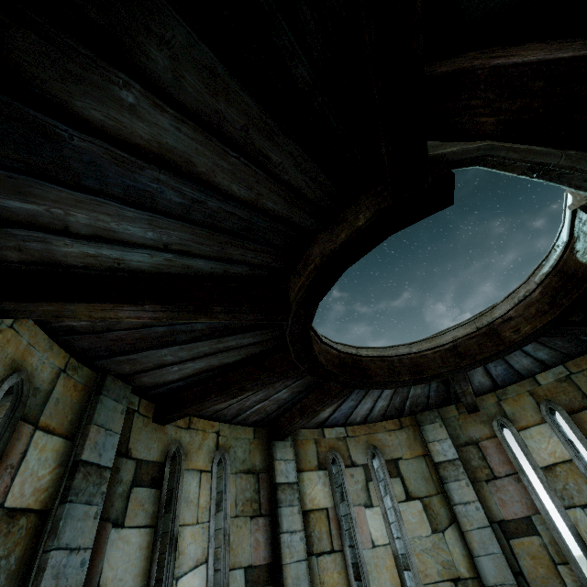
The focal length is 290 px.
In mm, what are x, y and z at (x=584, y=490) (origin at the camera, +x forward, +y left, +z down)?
(4922, -4883, 3299)

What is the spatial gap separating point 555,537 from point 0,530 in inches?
294

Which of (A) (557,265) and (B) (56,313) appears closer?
(B) (56,313)

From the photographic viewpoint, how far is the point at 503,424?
605 centimetres

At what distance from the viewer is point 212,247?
8.41 feet

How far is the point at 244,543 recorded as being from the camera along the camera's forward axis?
4.65 m

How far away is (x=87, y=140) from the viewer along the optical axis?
1840 mm

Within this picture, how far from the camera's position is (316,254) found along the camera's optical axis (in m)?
2.55

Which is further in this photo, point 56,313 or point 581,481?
point 581,481

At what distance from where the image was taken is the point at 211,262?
269 cm

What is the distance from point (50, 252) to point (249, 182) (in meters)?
1.73

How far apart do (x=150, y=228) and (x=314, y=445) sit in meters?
5.72

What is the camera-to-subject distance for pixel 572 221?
10.1 feet

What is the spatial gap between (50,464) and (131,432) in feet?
3.81

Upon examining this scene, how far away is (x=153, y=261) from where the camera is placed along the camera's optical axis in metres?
2.59

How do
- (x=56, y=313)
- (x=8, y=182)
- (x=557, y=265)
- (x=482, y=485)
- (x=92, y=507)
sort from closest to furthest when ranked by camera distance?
(x=8, y=182), (x=56, y=313), (x=92, y=507), (x=557, y=265), (x=482, y=485)

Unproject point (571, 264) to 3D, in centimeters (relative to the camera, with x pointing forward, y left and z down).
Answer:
(340, -322, -33)

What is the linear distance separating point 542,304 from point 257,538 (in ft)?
18.2

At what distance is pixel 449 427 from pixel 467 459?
2.05 feet

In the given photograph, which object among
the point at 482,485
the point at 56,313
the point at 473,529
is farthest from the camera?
the point at 482,485

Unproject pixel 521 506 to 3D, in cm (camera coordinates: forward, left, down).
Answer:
(528, -410, 383)

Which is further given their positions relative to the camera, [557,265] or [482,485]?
[482,485]

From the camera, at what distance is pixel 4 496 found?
8.07 ft
